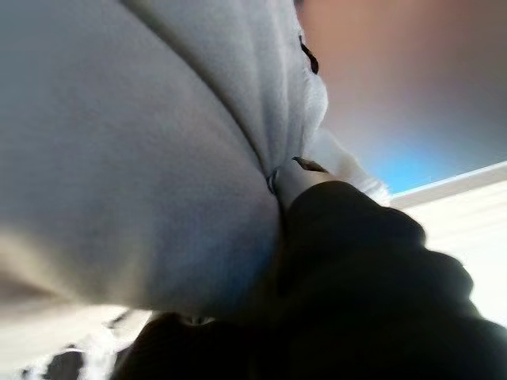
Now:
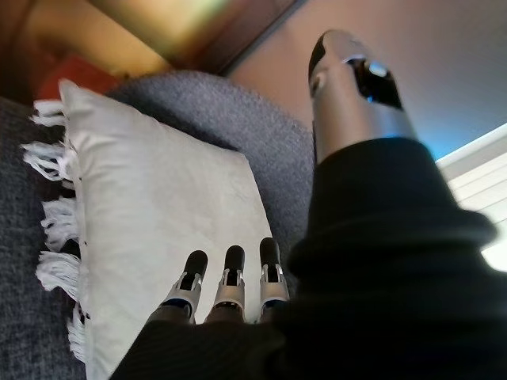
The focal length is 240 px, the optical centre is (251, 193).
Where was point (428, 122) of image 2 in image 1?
[432, 133]
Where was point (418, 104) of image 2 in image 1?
[426, 111]
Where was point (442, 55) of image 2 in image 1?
[463, 65]
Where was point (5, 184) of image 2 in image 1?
out of view
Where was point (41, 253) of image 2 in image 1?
out of view
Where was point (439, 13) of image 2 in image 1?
[470, 18]
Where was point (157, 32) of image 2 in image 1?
out of view
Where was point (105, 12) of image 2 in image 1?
out of view
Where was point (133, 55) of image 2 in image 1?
out of view
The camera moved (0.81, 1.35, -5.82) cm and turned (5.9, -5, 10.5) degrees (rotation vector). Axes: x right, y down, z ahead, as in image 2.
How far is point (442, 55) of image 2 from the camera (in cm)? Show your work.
Same point in image 1: (463, 65)
Lens distortion: small
Without the rotation = (463, 65) rotated by (-5.9, 5, -10.5) degrees = (463, 48)
Shift in x = 463 - 442 = 21 px
Pixels from centre = 463 - 251 = 212 px
Depth = (focal length * move right - pixels from centre * move ahead) / shift = (240 * 0.81 - 212 * (-5.82)) / 21 = (194.4 - (-1233.84)) / 21 = 1428.24 / 21 = 68.0 cm
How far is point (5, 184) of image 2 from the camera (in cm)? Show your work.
Same point in image 1: out of view, so can't triangulate
Depth by eye: about 31.7 cm
